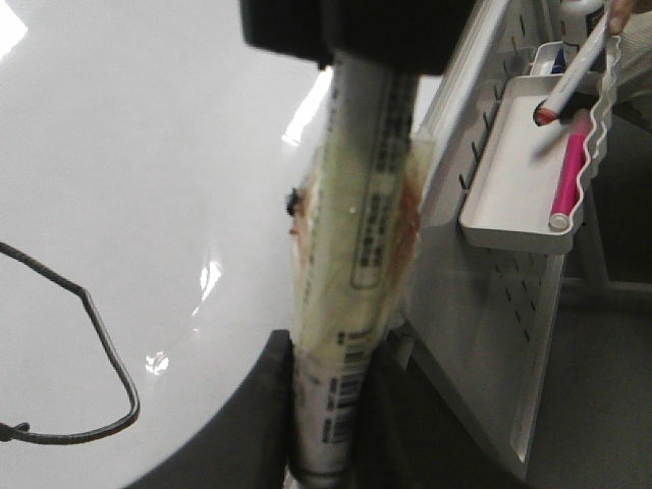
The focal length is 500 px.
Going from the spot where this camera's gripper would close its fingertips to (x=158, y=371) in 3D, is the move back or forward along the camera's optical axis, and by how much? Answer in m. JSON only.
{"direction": "forward", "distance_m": 0.075}

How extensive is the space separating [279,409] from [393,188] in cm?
4.0

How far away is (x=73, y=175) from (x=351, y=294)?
0.160 m

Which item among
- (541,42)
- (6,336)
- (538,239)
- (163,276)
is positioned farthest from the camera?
(541,42)

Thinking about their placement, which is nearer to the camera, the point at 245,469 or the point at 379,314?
the point at 245,469

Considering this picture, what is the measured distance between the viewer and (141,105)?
226 mm

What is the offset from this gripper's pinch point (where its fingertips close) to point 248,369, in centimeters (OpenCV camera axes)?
(-3.1, 2.6, 8.8)

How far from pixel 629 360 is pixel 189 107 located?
1.006 m

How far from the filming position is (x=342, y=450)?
0.096 meters

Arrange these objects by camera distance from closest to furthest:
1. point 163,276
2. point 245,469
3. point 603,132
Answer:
point 245,469 → point 163,276 → point 603,132

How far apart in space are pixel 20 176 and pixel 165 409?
0.105 meters

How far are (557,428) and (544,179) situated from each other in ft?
2.232

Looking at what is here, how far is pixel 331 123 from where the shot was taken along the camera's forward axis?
83 mm

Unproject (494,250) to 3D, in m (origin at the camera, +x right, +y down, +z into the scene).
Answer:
(0.167, 0.026, 0.500)

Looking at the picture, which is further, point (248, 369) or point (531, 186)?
point (531, 186)

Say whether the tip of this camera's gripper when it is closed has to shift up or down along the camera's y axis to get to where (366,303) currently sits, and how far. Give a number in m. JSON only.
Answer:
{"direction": "up", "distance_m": 0.019}

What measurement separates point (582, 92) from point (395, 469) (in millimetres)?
504

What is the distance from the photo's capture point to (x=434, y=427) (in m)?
0.076

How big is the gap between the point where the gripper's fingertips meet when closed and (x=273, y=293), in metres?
0.105

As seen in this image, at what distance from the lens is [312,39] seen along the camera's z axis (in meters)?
0.079

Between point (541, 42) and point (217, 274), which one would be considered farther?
point (541, 42)

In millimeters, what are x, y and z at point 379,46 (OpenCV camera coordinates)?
(7, -24, 67)

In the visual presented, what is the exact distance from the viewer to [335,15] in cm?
6.4

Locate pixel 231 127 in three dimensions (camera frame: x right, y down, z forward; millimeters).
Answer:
(-45, -46, 240)

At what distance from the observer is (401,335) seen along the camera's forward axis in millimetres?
337

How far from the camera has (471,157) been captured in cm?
44.4

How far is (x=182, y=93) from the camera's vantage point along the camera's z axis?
0.236 meters
